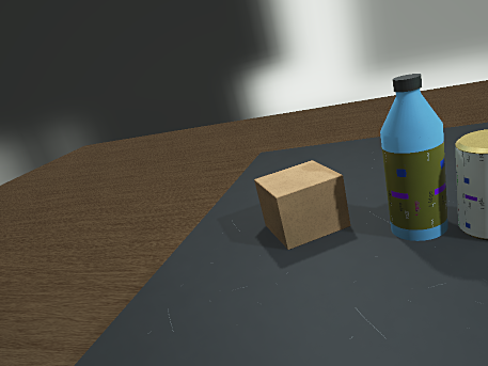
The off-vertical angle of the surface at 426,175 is 0 deg.
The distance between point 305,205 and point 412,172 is 14 centimeters.
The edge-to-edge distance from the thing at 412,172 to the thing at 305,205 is 5 centimeters.
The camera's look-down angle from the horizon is 19 deg.
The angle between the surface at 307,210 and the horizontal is 90 deg.
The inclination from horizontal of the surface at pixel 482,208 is 90 deg.
